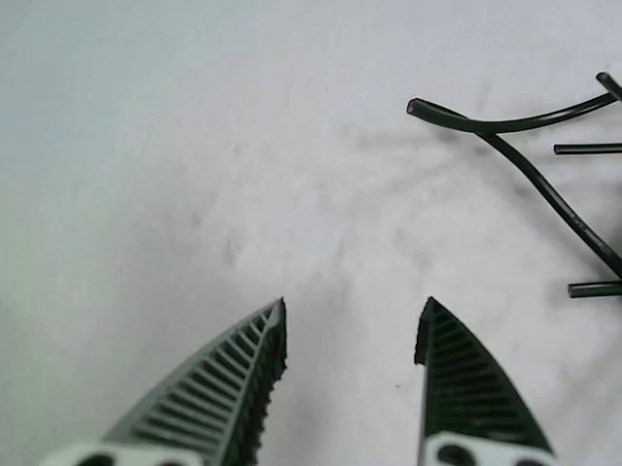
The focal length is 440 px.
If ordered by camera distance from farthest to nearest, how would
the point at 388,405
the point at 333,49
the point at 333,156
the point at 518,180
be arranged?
the point at 333,49
the point at 333,156
the point at 518,180
the point at 388,405

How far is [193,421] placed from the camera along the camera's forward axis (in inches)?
3.24

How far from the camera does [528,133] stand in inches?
7.00

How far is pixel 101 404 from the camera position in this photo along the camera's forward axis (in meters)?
0.17

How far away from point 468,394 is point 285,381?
8.1 cm

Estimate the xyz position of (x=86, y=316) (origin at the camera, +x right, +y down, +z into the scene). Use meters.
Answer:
(-0.096, 0.035, 0.188)

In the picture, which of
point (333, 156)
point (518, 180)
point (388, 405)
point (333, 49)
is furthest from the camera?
point (333, 49)

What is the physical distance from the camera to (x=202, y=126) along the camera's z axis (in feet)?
0.70

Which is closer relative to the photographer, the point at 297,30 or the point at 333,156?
the point at 333,156

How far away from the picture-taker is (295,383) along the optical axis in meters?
0.16

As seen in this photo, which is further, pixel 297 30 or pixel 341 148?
pixel 297 30

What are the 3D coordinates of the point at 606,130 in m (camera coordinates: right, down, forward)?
(0.115, -0.041, 0.171)

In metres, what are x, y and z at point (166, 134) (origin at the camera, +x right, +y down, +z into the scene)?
(-0.072, -0.049, 0.217)

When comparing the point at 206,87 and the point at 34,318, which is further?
the point at 206,87

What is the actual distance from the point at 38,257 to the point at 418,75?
0.637ft

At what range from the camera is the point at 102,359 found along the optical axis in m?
0.18

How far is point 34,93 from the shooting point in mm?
249

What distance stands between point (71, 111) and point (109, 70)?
0.100 ft

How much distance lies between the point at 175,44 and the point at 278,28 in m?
0.06

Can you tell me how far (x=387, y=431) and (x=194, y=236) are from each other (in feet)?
0.36

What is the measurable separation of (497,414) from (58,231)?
0.20m

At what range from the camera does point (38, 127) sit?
0.782ft

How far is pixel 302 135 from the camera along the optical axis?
0.20 metres
